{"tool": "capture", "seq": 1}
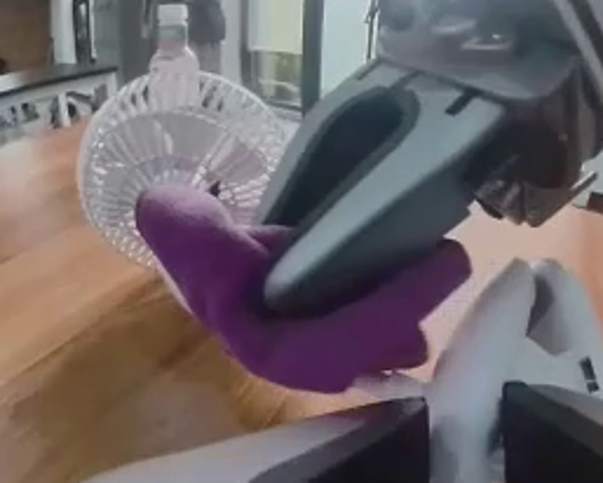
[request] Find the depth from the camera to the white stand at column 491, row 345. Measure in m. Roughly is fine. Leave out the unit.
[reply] 0.10
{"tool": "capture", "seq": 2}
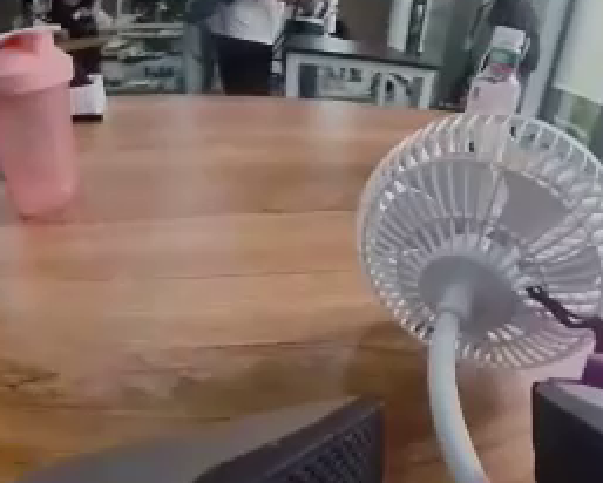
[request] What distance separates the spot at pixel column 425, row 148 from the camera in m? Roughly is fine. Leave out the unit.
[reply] 0.13
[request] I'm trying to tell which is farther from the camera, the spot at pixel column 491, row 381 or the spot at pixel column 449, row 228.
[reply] spot at pixel column 491, row 381
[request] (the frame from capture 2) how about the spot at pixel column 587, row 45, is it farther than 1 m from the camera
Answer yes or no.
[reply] yes
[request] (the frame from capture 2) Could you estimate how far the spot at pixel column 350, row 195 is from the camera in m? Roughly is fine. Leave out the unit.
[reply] 0.39
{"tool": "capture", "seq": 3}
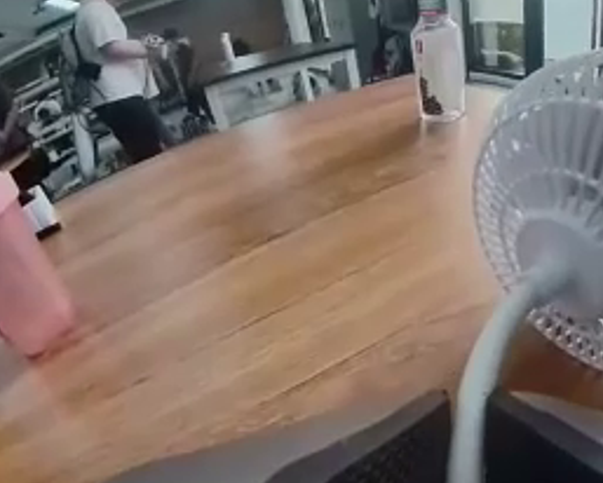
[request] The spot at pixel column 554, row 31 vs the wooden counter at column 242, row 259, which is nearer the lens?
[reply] wooden counter at column 242, row 259
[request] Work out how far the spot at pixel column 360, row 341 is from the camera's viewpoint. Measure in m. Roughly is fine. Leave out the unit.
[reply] 0.21
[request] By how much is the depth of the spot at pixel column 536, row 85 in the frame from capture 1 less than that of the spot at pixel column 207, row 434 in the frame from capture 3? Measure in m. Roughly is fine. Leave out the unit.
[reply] 0.11
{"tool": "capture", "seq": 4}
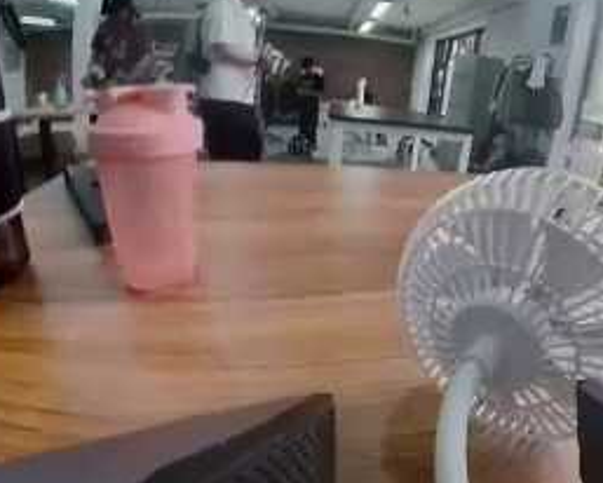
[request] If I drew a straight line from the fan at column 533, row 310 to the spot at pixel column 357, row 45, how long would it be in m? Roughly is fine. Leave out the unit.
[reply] 6.20
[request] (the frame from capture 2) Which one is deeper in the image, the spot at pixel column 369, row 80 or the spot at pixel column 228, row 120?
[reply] spot at pixel column 369, row 80
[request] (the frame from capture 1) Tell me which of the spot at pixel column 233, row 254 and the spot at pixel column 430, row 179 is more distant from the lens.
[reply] spot at pixel column 233, row 254
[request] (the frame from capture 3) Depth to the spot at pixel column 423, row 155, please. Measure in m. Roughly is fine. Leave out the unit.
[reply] 0.39
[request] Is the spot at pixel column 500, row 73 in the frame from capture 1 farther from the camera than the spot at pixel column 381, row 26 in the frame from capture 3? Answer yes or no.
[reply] no
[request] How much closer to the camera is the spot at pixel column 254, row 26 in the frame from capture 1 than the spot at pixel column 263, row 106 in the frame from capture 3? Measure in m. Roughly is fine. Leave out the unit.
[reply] 0.92
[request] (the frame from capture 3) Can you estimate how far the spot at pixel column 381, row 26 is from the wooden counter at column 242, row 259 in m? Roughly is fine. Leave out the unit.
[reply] 4.08
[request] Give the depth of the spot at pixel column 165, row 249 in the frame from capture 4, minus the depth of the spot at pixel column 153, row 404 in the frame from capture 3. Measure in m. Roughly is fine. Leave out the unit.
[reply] 0.10
